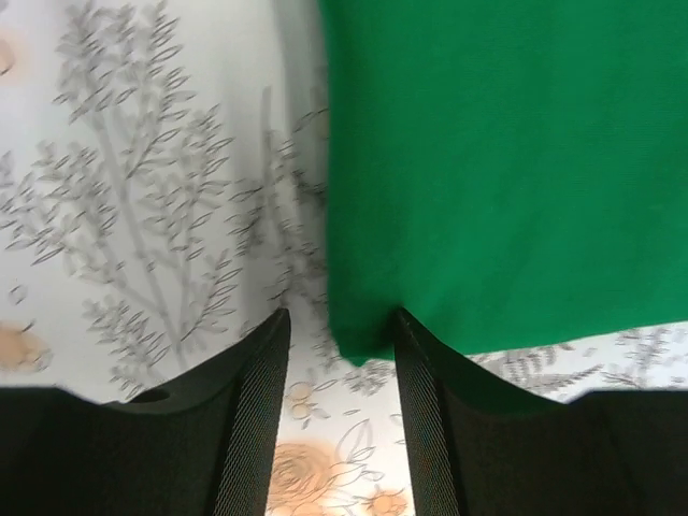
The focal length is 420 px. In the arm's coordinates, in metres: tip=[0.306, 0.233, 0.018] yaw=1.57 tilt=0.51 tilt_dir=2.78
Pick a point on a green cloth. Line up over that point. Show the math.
Green cloth: pixel (510, 140)
Spot straight below the gripper: (338, 311)
Gap right in the picture: about 0.055 m
Gap up in the picture: about 0.059 m
Picture right, in the arm's axes = (cos(yaw), sin(yaw)) = (cos(1.57), sin(1.57)) = (0.001, 1.000)
Picture up, in the arm's axes = (-sin(yaw), cos(yaw)) = (-1.000, 0.001)
Move = gap right * picture right + gap up * picture up = 0.055 * (0.001, 1.000) + 0.059 * (-1.000, 0.001) = (-0.059, 0.055) m
New position = tip + move = (0.306, 0.233) + (-0.059, 0.055) = (0.247, 0.288) m
Length of the move = sqrt((-0.059)^2 + 0.055^2) = 0.081 m
Lined up already (within 0.02 m)? 0.081 >= 0.02, so no
